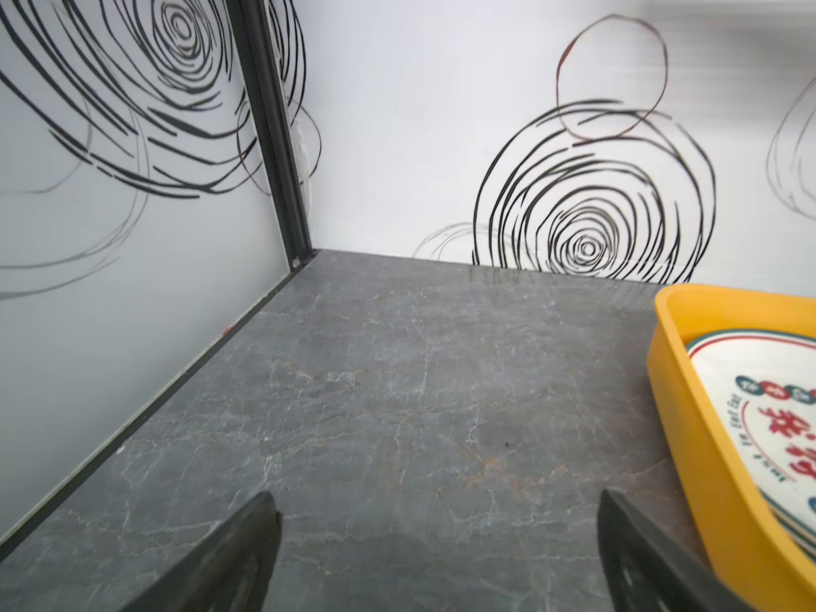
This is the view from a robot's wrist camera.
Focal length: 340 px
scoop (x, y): Not visible.
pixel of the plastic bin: (x=695, y=424)
